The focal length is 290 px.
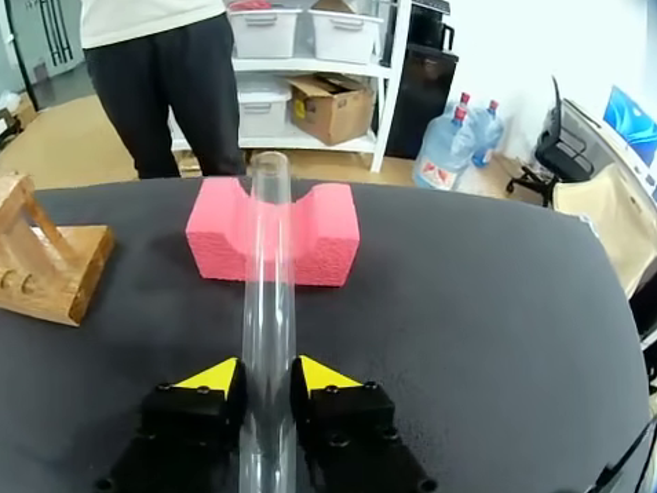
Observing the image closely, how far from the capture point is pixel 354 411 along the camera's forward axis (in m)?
0.07

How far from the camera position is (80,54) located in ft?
6.11

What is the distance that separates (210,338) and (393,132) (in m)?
1.62

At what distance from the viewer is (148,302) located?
0.443 ft

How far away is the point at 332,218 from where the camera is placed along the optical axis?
0.14 metres

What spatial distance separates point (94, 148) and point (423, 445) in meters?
2.36

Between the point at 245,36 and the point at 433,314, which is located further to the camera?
the point at 245,36

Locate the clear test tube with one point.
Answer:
(267, 280)

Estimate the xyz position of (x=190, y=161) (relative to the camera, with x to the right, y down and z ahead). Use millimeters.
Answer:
(-731, -471, 1406)

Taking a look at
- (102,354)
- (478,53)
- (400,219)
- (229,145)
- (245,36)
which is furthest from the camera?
(478,53)

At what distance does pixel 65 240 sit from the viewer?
132mm

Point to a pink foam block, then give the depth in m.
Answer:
[324, 240], 0.134 m

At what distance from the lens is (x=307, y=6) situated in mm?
1100

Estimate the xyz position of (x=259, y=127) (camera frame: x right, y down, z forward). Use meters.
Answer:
(-0.313, -0.577, 1.290)

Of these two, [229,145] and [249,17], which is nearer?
[229,145]

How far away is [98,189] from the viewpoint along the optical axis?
7.40 inches

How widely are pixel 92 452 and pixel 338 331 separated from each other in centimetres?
14.2

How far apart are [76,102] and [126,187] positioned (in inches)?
145.88

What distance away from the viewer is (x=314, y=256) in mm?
141
